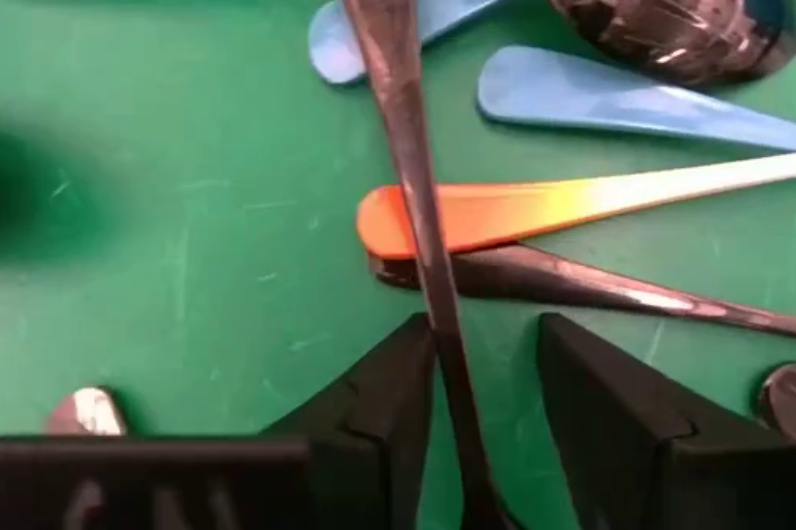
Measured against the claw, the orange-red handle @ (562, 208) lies right.
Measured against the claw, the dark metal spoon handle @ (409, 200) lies left.
